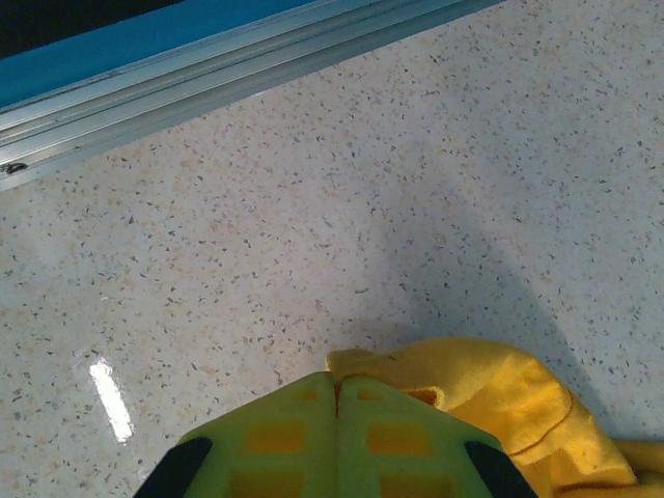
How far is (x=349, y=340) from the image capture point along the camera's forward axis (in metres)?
0.223

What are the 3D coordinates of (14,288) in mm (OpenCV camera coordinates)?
(-166, 21, 208)

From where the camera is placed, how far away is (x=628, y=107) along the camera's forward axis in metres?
0.262

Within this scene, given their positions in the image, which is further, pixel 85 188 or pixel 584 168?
pixel 584 168

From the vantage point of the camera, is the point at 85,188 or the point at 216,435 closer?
the point at 216,435

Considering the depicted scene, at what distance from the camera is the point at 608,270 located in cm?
24.5

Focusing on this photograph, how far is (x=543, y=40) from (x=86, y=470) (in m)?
0.366

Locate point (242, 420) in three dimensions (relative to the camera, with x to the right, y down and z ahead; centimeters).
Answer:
(-1.5, 3.0, 6.9)

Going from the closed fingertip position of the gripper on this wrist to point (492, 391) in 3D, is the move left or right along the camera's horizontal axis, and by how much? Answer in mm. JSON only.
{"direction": "right", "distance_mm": 75}

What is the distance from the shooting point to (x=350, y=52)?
250 millimetres

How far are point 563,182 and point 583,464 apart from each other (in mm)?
159

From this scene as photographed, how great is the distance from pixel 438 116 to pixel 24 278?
24.9cm

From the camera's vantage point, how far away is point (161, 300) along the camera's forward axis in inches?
8.47

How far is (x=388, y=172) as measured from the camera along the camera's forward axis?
23.9 centimetres

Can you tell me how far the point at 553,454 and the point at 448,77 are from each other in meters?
0.222

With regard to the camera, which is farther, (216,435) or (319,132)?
(319,132)

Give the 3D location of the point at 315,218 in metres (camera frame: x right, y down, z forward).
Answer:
(-0.009, -0.017, 0.231)

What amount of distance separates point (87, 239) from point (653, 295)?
332 millimetres

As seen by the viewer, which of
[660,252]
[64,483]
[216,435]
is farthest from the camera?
[660,252]

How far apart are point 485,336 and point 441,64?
169 mm

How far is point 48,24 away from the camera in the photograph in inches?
9.19

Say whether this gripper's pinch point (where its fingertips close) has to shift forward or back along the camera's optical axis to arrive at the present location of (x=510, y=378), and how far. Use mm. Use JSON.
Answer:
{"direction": "forward", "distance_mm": 96}

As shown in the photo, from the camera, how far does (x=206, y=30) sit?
245 mm

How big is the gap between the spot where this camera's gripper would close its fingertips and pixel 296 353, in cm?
13.0

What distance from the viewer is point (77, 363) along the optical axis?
0.206 metres

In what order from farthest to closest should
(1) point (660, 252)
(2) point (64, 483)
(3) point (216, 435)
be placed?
(1) point (660, 252) → (2) point (64, 483) → (3) point (216, 435)

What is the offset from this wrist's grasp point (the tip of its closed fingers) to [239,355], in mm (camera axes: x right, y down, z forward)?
(-51, 23, 123)
